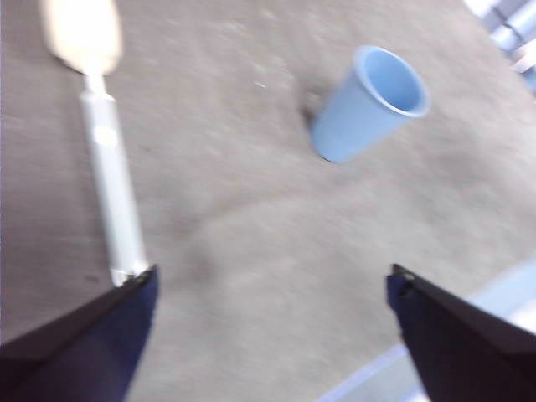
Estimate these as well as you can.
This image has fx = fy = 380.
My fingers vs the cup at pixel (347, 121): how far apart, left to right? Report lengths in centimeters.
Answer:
right: 7.0 cm
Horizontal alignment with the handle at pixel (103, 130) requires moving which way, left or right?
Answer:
left
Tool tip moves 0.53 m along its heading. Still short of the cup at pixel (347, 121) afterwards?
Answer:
no
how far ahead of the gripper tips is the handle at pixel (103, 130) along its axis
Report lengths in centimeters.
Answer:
approx. 18.4 cm
